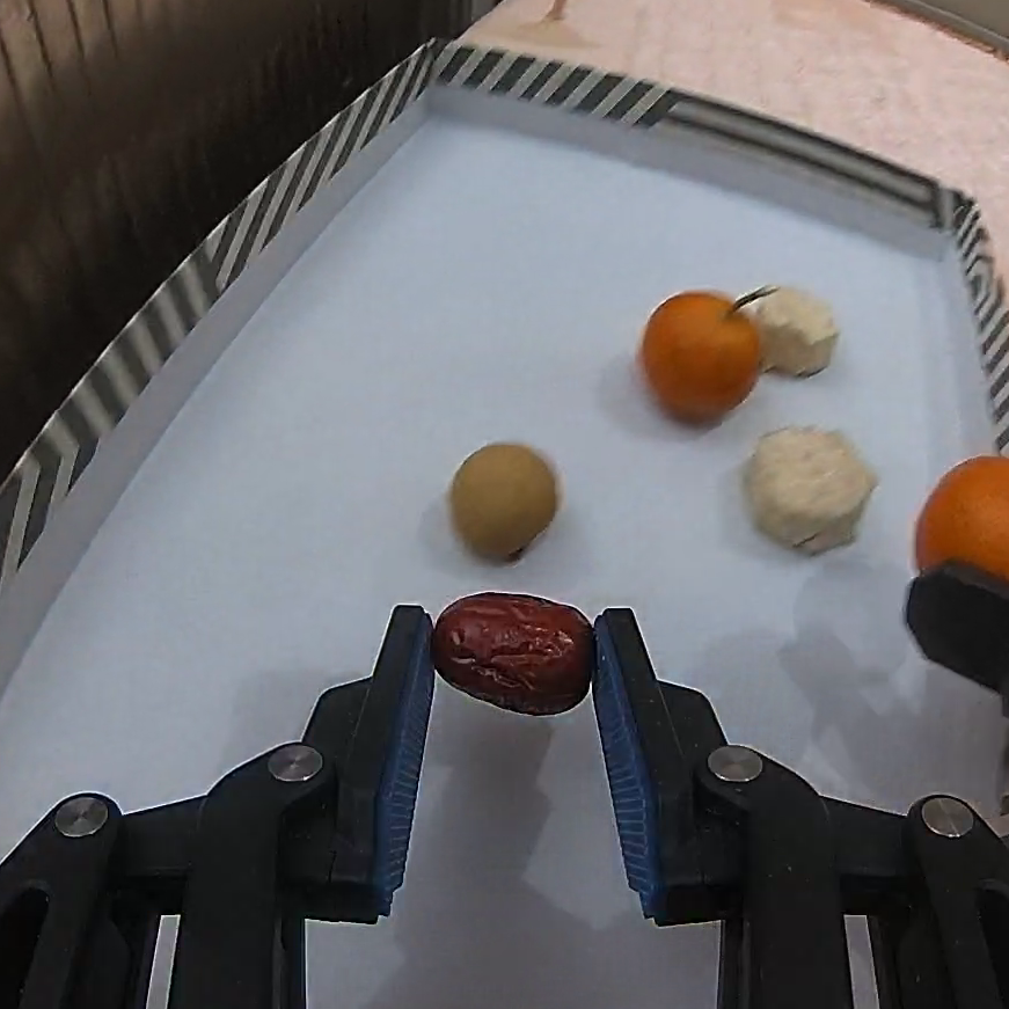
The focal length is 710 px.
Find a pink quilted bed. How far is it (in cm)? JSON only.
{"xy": [840, 75], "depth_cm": 35.7}
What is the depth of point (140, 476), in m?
0.167
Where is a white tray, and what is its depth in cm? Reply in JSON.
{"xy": [331, 447], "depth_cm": 17.6}
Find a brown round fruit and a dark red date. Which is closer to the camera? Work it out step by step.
Brown round fruit: at (503, 499), depth ≈ 14.8 cm
Dark red date: at (513, 652), depth ≈ 11.3 cm
Depths: 11.3 < 14.8
Closer: dark red date
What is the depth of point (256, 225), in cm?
18.5
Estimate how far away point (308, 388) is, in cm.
18.6
